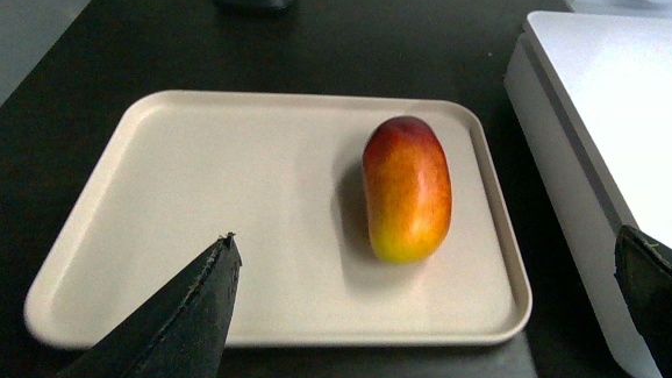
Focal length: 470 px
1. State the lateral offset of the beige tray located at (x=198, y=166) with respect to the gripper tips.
I'd say 150 mm left.
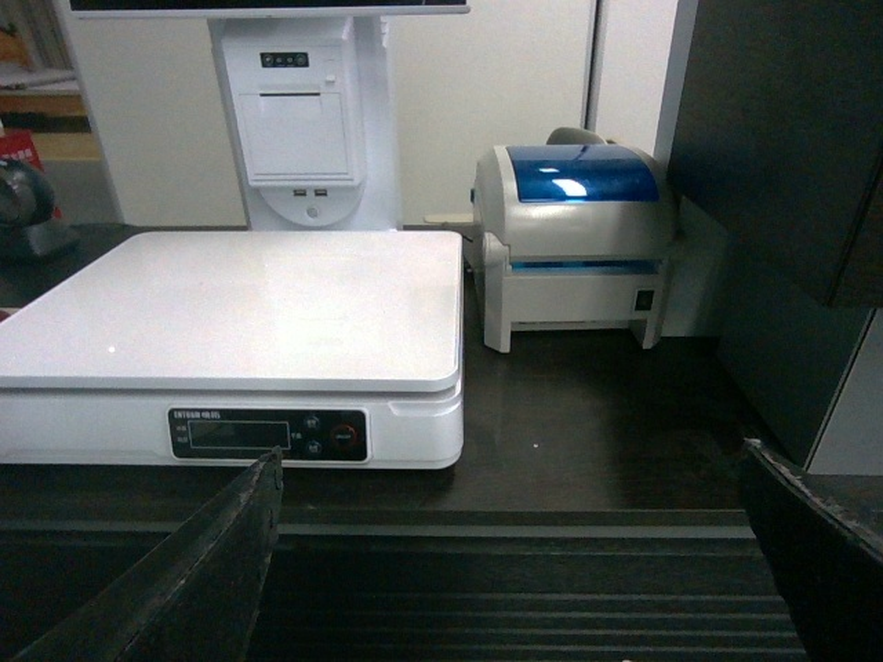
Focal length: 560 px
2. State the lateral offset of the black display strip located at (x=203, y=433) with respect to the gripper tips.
I'd say 177 mm left.
